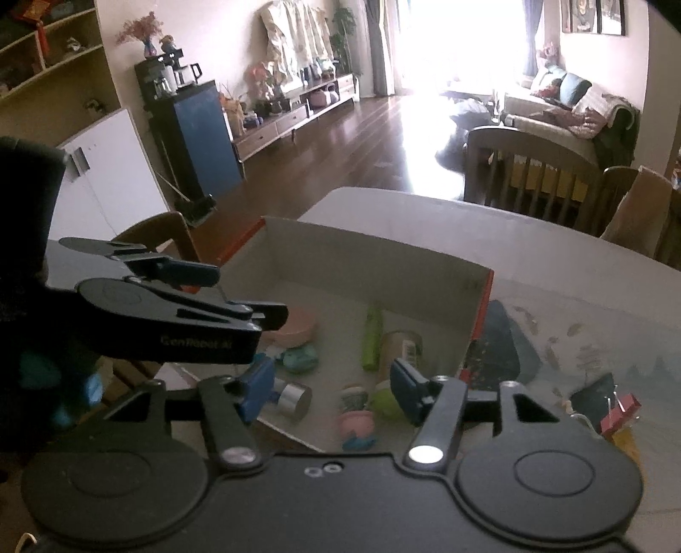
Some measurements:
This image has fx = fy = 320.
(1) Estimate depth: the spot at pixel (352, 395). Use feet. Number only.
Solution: 1.0
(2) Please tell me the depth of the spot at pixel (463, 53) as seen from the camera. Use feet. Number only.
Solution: 10.5
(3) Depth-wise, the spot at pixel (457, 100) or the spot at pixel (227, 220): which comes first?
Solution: spot at pixel (227, 220)
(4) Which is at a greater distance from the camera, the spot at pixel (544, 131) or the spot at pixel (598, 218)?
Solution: spot at pixel (544, 131)
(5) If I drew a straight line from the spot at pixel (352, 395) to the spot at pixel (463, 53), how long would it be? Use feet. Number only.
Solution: 15.8
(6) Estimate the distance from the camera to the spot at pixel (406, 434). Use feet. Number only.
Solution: 0.9
